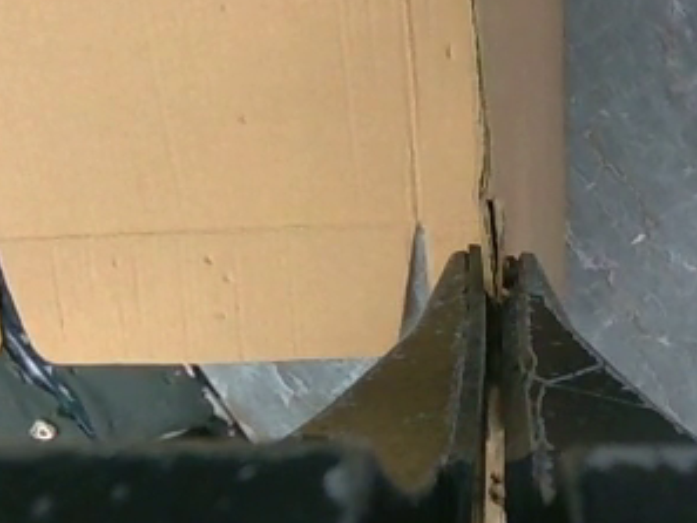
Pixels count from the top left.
The camera sees pixel column 271, row 514 at a depth of 3.5 cm.
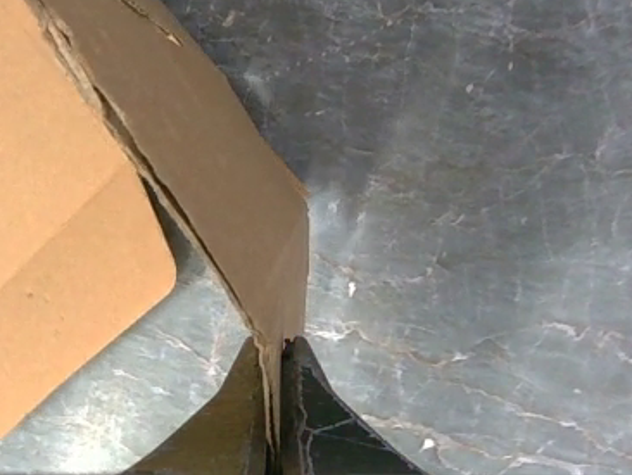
The camera sees pixel column 562, row 49 at a depth of 24.5 cm.
